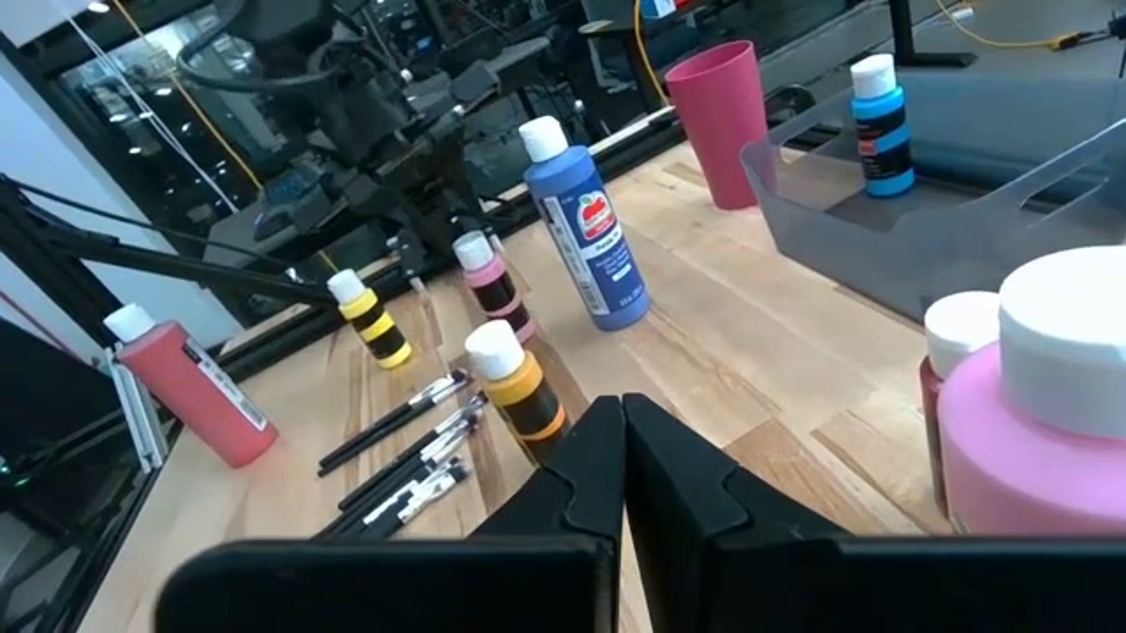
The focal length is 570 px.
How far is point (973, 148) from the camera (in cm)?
40.7
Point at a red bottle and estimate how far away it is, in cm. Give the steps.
Pixel: (166, 359)
Edge pixels: (118, 309), (258, 456)
Apparent size = sqrt((258 - 118)**2 + (456 - 309)**2) = 203 px
Actual size ~ 16.5 cm
Distance from the camera = focal length * actual size / apparent size = 570 * 16.5 / 203 = 46.3 cm
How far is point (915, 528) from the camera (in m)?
0.24
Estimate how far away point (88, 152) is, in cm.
307.0
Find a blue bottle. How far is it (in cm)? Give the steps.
Pixel: (560, 176)
Edge pixels: (533, 119), (633, 323)
Apparent size = sqrt((633 - 533)**2 + (323 - 119)**2) = 227 px
Actual size ~ 16.7 cm
Distance from the camera = focal length * actual size / apparent size = 570 * 16.7 / 227 = 41.9 cm
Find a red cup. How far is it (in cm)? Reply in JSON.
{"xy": [713, 81], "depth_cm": 46.1}
